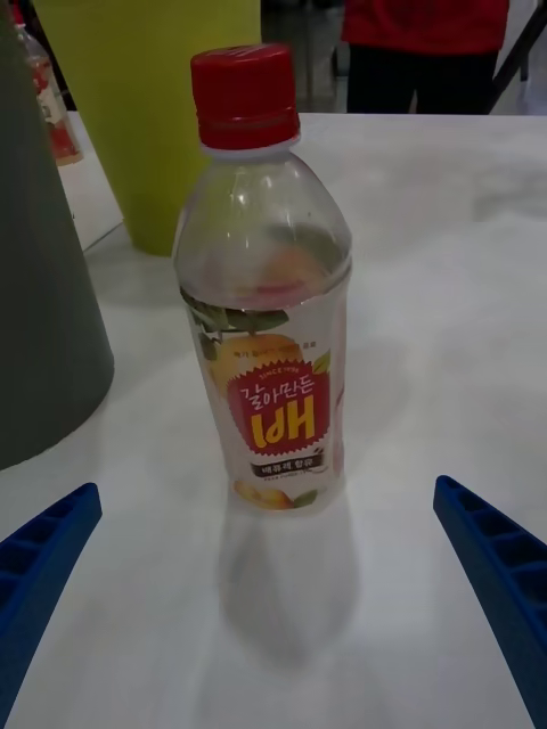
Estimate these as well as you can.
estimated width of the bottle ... 61 millimetres.
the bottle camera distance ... 146 millimetres.
